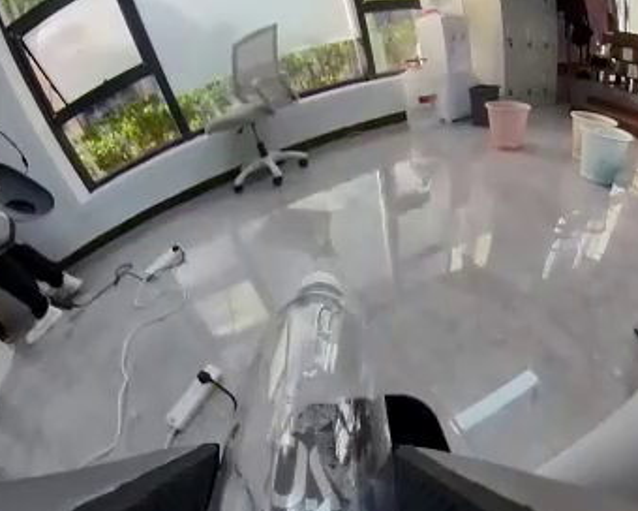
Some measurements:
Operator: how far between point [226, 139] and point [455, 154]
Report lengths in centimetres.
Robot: I get 156.4 centimetres.
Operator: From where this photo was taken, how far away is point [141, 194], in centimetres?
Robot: Approximately 195.8 centimetres.
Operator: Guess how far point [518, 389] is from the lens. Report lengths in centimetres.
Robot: Around 50.5 centimetres.
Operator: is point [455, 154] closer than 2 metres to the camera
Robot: Yes.
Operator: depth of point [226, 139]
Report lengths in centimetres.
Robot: Around 204.1 centimetres.
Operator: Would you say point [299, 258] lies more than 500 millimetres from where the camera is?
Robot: Yes.
